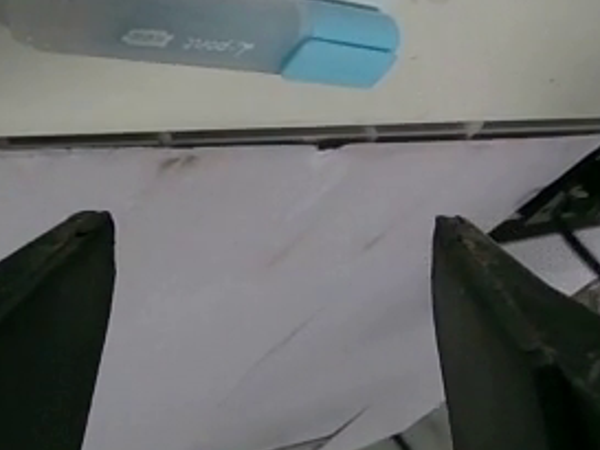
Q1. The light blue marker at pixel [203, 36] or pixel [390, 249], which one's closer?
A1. Should be the light blue marker at pixel [203, 36].

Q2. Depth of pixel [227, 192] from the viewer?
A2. It's roughly 30.6 centimeters from the lens.

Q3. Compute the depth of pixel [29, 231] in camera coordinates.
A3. Somewhere near 26.7 centimeters.

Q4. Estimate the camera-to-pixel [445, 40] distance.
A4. Approximately 29.2 centimeters.

